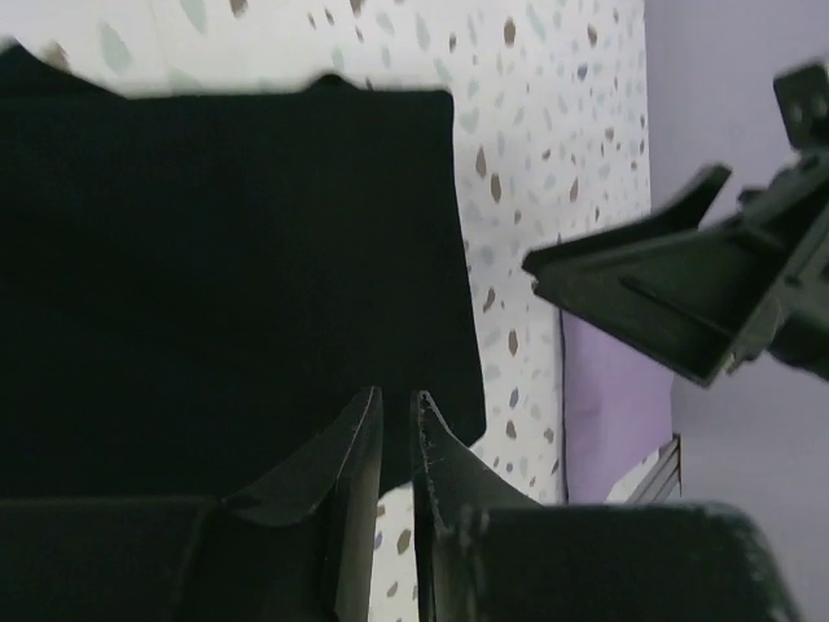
**Question:** Exercise: find the lateral displacement from the fingertips to the black cloth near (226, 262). (Unit: cm) No need to be exact. Say it as you would aloud.
**Answer:** left seven centimetres

**Question:** Moving forward 20 centimetres along where it's aimed, does the hand stay short of the black cloth? (yes/no)
**Answer:** no

